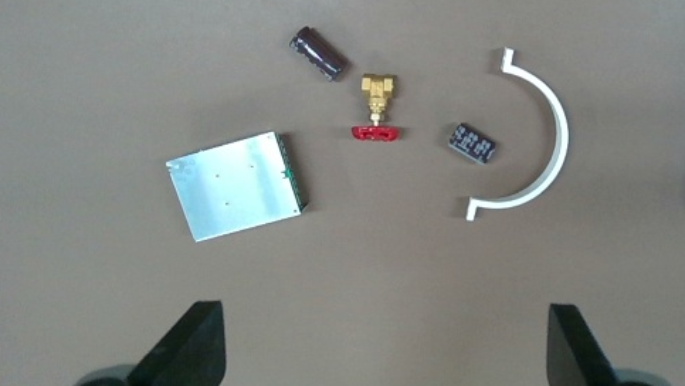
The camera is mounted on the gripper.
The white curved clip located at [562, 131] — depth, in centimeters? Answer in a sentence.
From where the picture was taken, the white curved clip located at [562, 131] is about 61.0 cm away.
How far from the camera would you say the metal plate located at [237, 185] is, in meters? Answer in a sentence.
Looking through the camera, the metal plate located at [237, 185] is about 0.614 m away.
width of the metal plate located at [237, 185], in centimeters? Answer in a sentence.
For the metal plate located at [237, 185], the width is 13.2 cm.
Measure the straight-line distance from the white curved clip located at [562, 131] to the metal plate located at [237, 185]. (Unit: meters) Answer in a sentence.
Going straight from the white curved clip located at [562, 131] to the metal plate located at [237, 185] covers 0.367 m.
